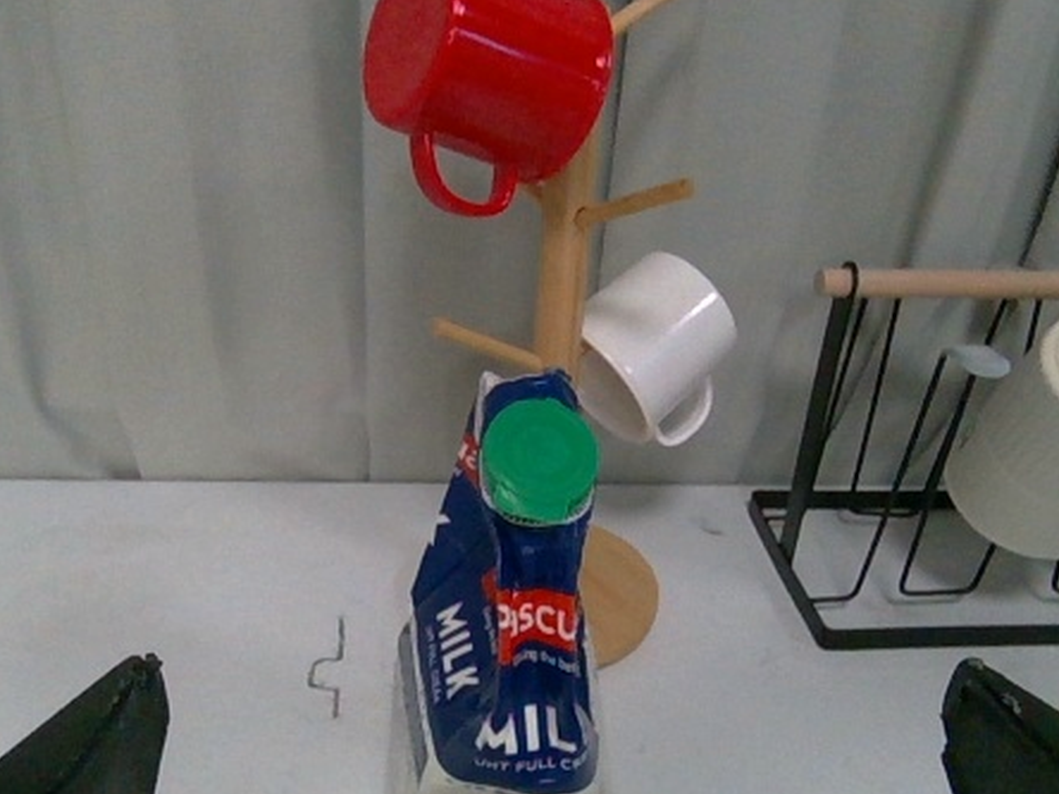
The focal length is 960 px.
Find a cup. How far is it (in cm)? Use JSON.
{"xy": [485, 63], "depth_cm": 32.5}
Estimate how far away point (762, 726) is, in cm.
44.3
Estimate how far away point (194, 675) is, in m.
0.463
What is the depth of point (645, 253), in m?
0.498
